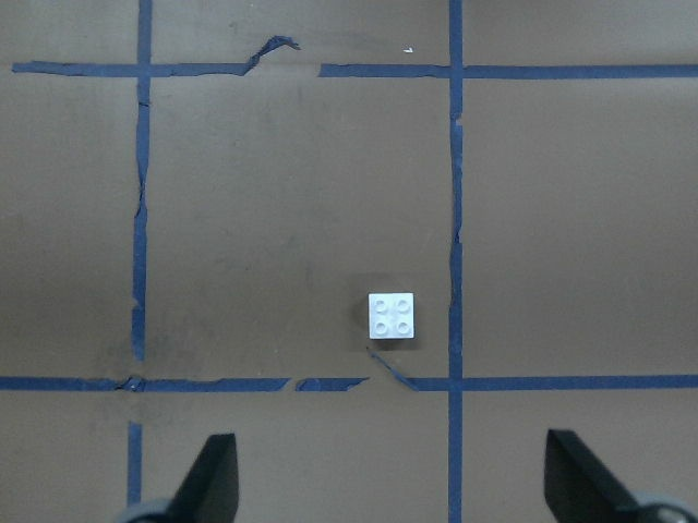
Prompt: At what distance from the camera does the block at pixel (390, 311) appear?
[A] 61 cm
[B] 12 cm
[C] 36 cm
[D] 21 cm
Response: [C] 36 cm

Prompt: left or right to line up w/ the block at pixel (390, 311)?
[A] right
[B] left
Response: [A] right

